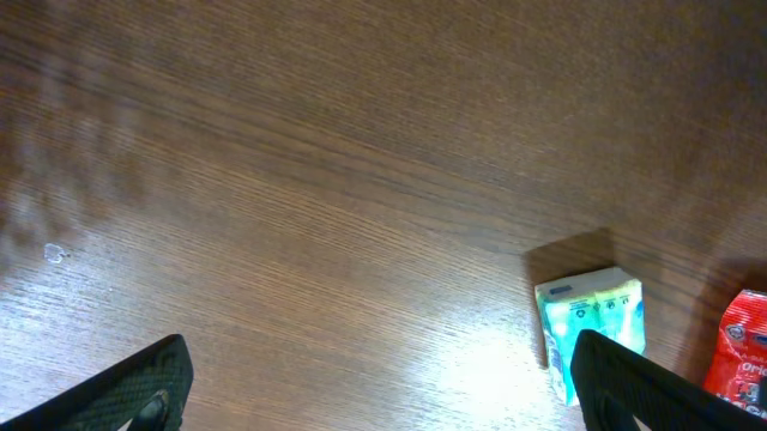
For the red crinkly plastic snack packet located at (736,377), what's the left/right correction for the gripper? To be in line with the red crinkly plastic snack packet located at (736,377), the fingertips should slide 8.7 in right.
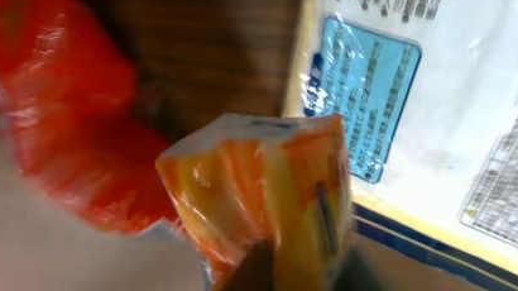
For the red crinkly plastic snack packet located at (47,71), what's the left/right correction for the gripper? To be in line with the red crinkly plastic snack packet located at (47,71), the fingertips should slide 4.2 in left.
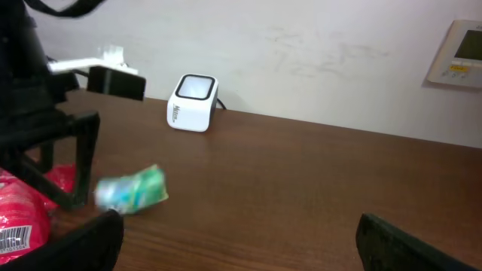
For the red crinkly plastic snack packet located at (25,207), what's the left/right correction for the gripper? To be in line with the red crinkly plastic snack packet located at (25,207), the fingertips should slide 8.5 in left.
